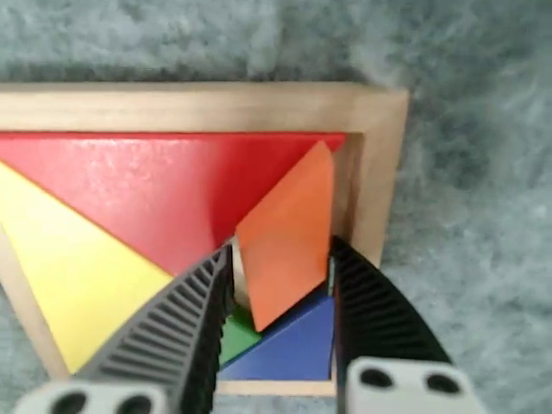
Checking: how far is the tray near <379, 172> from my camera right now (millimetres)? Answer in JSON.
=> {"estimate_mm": 105}
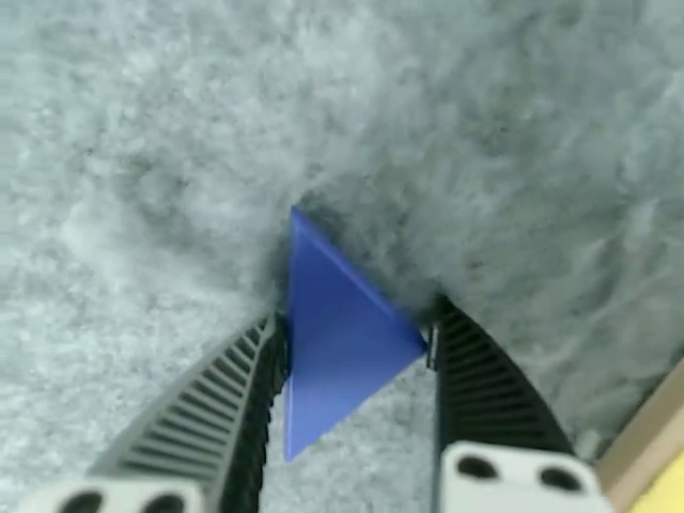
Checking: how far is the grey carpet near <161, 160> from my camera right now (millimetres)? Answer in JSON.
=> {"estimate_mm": 102}
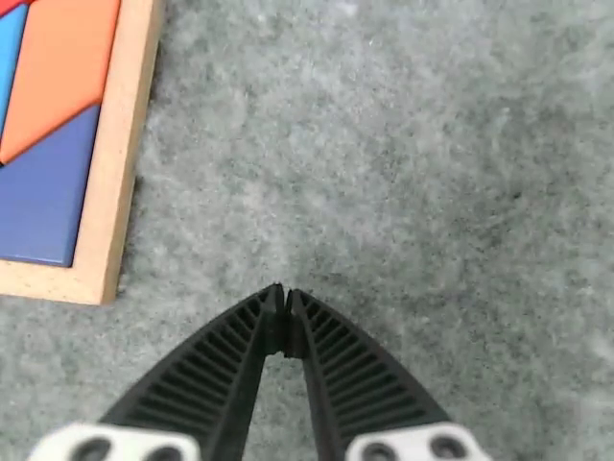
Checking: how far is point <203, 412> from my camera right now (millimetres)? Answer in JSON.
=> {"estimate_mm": 83}
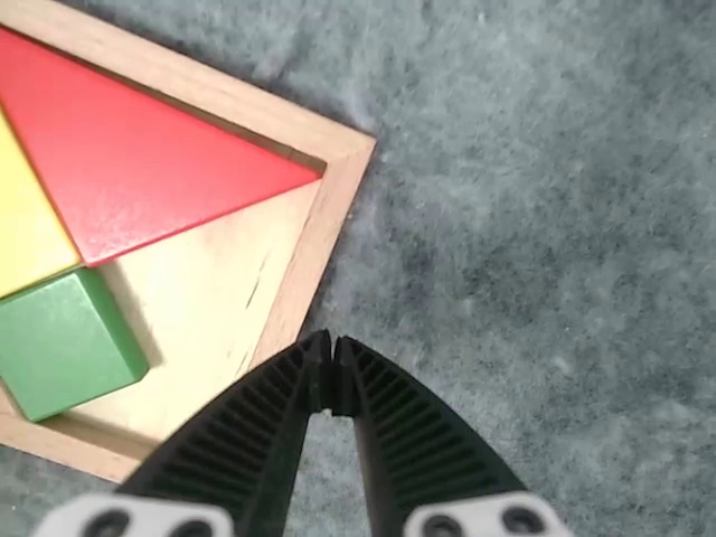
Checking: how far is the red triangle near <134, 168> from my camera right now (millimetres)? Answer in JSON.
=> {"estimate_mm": 135}
